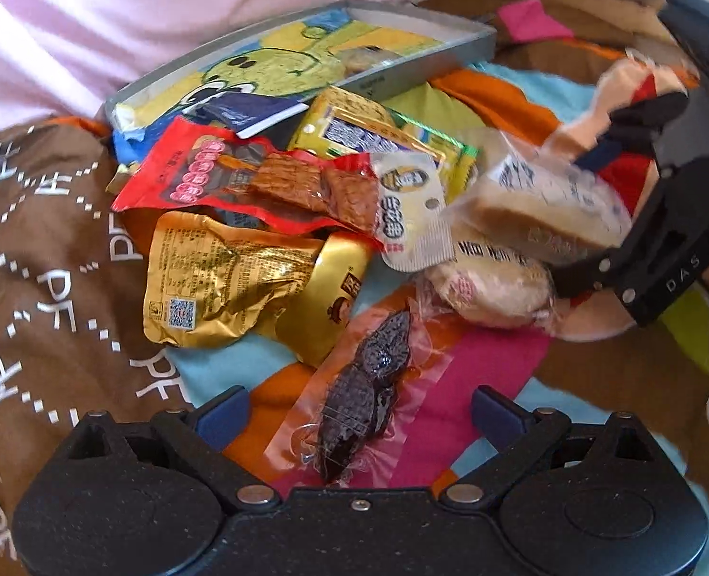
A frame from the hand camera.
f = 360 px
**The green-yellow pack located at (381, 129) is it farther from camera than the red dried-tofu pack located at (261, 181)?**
yes

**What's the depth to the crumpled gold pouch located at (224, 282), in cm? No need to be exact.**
15 cm

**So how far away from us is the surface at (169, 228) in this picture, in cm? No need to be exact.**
15 cm

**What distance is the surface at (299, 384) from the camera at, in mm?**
149 mm

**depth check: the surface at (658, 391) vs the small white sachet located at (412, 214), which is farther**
the small white sachet located at (412, 214)

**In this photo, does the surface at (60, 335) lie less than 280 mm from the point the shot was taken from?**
yes

